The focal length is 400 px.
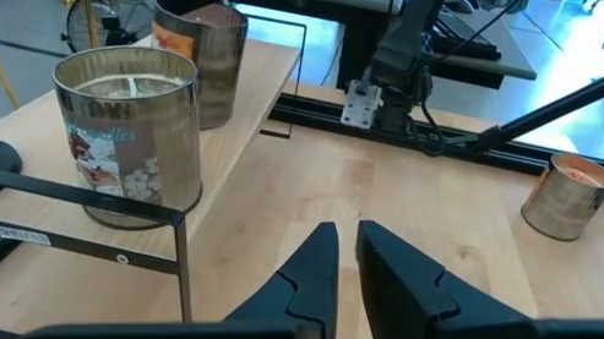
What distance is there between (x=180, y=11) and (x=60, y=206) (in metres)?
0.18

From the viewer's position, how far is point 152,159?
0.22m

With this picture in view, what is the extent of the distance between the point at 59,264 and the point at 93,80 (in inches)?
9.46

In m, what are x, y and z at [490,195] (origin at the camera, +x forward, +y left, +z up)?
(0.579, -0.278, -0.038)

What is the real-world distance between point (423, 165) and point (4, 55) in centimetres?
312.6

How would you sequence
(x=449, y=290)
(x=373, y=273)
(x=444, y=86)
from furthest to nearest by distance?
(x=444, y=86) → (x=373, y=273) → (x=449, y=290)

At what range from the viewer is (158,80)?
251 millimetres

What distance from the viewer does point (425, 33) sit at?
58.9 centimetres

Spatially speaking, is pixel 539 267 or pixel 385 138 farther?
pixel 385 138

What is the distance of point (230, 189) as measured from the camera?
1.699 feet

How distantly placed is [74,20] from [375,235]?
104.82 inches

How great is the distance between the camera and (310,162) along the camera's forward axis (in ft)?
1.94

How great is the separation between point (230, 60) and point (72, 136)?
14.6 cm

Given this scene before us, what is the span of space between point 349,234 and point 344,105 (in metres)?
0.30

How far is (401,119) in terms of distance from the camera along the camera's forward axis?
66.2 cm

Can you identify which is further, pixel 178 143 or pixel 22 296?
pixel 22 296

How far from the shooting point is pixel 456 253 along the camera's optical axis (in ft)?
1.55

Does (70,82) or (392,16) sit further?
(392,16)

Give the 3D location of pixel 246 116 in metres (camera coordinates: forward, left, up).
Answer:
(0.378, 0.052, 0.050)

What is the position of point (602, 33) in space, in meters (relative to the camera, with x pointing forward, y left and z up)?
(4.964, -3.851, 1.745)

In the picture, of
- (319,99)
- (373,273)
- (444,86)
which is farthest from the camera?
(444,86)

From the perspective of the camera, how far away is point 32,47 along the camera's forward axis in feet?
9.36

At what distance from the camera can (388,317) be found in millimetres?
78
